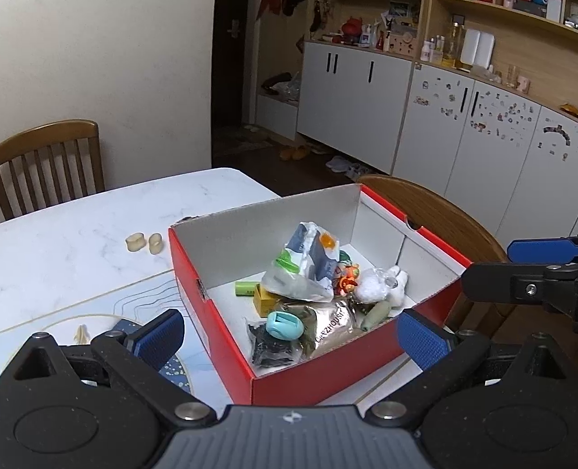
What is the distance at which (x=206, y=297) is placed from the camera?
28.3 centimetres

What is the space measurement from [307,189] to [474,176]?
1138 millimetres

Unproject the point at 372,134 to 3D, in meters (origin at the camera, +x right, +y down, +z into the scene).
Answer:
(0.569, -0.686, 2.182)

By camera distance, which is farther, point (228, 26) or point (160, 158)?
point (228, 26)

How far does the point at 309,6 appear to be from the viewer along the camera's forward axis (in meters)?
2.184

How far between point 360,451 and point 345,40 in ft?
9.157

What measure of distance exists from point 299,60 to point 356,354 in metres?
2.921

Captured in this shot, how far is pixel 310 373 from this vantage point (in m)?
0.246

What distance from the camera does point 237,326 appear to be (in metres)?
0.379

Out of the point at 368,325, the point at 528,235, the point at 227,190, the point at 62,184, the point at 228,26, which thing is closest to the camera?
the point at 368,325

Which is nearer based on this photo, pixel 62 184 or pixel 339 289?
pixel 339 289

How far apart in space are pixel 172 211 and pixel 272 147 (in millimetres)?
2469

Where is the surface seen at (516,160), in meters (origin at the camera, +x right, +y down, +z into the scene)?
(1.206, -0.390, 1.447)

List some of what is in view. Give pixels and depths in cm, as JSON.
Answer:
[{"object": "silver foil packet", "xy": [331, 328], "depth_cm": 33.6}, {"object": "red cardboard box", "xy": [223, 337], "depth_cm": 24.6}, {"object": "marble table", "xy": [49, 247], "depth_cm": 45.5}, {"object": "green battery", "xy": [248, 288], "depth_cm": 41.4}, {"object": "plastic snack bag", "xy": [304, 265], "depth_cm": 34.5}, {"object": "white plush toy", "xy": [382, 285], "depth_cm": 39.5}]

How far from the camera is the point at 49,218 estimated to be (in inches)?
20.42

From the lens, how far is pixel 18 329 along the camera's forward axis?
318 millimetres

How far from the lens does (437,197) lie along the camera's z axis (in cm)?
63.7

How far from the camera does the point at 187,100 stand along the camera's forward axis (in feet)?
4.242
